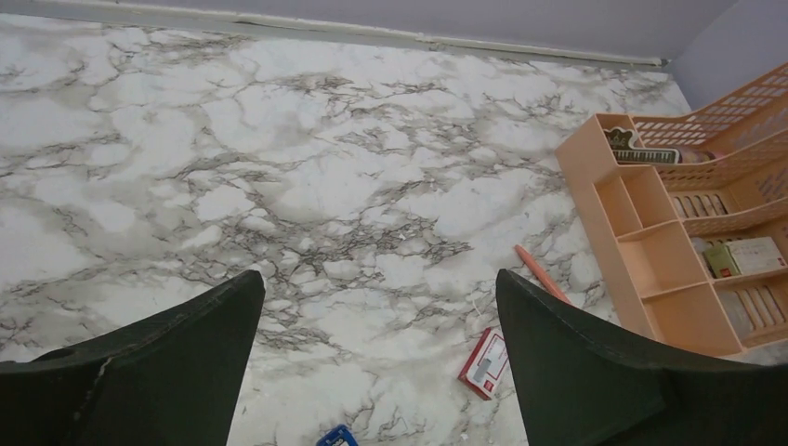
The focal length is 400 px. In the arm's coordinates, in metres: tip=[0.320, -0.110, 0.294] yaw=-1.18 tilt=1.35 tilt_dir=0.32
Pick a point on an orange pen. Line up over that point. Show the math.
Orange pen: pixel (529, 260)
Going straight down, the gripper lands at: (305, 372)
Offset right in the picture: about 0.264 m
Offset up in the picture: about 0.140 m
Picture right, in the arm's axes = (cos(yaw), sin(yaw)) = (cos(-1.18), sin(-1.18)) = (0.381, -0.925)
Picture up, in the arm's axes = (-sin(yaw), cos(yaw)) = (0.925, 0.381)
Move = offset right * picture right + offset up * picture up = 0.264 * (0.381, -0.925) + 0.140 * (0.925, 0.381) = (0.230, -0.191) m
New position = tip + move = (0.320, -0.110) + (0.230, -0.191) = (0.550, -0.301) m
Length of the move = sqrt(0.230^2 + (-0.191)^2) = 0.299 m
Lined up to begin with (within 0.02 m)? 0.299 >= 0.02, so no
